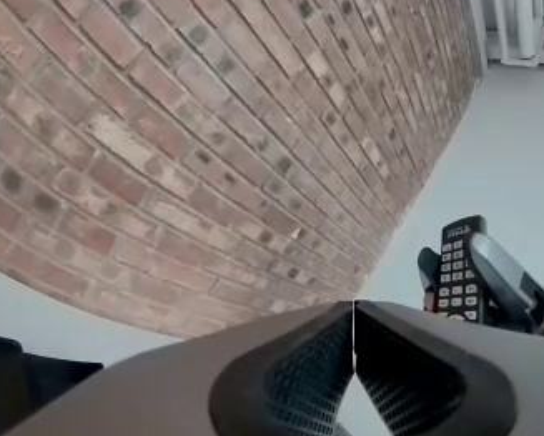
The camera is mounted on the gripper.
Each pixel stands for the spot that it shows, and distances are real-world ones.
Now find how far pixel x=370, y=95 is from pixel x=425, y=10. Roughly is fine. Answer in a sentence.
I'd say 45 cm.

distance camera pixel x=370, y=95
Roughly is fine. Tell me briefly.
Close to 65 cm.

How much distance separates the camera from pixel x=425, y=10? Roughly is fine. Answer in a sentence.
I'd say 61 cm.

